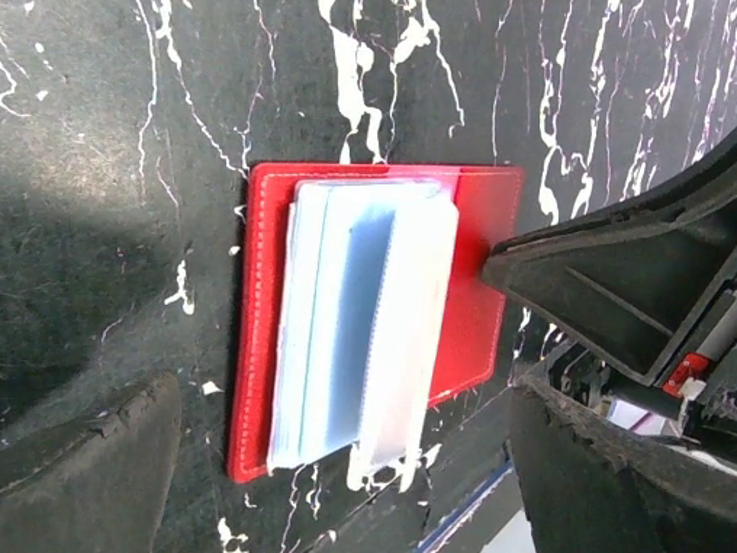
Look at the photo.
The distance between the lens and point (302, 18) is 17.7 cm.
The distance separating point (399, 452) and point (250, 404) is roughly 7.0 cm.
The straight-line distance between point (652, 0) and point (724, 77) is 19.7 cm.
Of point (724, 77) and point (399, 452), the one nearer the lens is point (399, 452).
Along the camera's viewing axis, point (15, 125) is 12.8 cm out.
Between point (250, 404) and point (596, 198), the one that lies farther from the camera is point (596, 198).
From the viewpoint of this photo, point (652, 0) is 35.7 cm away.
